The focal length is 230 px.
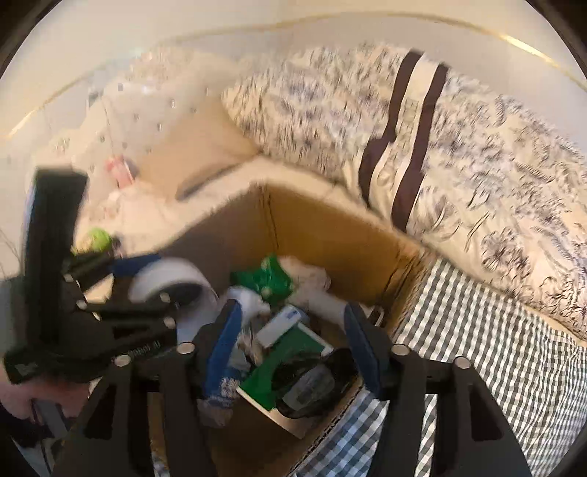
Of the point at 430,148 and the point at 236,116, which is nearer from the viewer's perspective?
the point at 430,148

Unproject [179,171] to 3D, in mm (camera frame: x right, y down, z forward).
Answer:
(-314, -208, 548)

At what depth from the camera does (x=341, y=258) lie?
26.5 cm

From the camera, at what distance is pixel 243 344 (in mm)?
245

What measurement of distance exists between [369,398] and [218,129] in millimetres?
776

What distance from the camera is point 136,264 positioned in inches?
6.34

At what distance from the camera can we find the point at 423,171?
38.5cm

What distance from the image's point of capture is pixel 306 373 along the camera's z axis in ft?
0.535

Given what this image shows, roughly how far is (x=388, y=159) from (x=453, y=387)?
387mm

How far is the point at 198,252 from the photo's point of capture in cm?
25.0

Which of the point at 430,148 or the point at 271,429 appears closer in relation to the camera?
the point at 271,429

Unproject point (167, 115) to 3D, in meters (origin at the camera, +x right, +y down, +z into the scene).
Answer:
(-0.549, -0.577, 0.759)

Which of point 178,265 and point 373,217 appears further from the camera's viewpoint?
point 373,217

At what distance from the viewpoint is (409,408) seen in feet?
0.147

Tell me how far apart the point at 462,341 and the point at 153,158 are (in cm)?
97.6

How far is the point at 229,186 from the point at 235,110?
258 millimetres

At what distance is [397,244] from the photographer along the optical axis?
0.193 m
